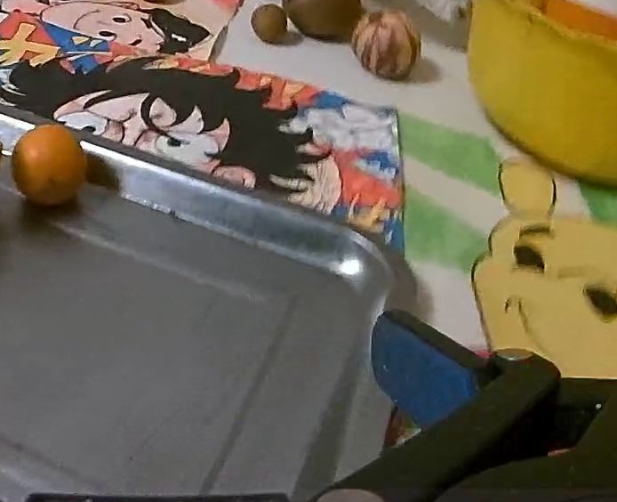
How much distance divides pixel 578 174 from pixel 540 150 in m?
0.030

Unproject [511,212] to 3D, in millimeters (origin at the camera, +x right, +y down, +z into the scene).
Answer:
(118, -19, 371)

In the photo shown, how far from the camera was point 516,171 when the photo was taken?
40.6 centimetres

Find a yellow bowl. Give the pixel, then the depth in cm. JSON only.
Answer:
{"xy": [586, 94], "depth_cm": 35.7}

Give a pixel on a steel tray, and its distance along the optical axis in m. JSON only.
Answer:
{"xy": [195, 326], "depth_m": 0.244}

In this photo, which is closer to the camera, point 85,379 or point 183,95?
point 85,379

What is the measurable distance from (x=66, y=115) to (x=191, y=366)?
177mm

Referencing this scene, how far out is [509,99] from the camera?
404 mm

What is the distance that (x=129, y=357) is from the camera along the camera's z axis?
0.226 m

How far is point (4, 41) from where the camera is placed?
1.219 ft

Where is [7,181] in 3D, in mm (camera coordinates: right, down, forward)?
(-135, -30, 277)

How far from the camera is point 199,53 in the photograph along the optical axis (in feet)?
1.378

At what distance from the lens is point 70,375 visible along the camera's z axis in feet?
0.697

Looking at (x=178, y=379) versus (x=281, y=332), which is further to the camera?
(x=281, y=332)

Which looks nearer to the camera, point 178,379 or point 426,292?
point 178,379

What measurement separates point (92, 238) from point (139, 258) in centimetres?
2.2

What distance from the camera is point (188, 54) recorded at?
41.8 cm

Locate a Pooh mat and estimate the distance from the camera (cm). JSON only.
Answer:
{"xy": [595, 272], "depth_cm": 34.3}

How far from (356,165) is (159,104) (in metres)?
0.114

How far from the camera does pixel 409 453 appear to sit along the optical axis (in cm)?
7.3
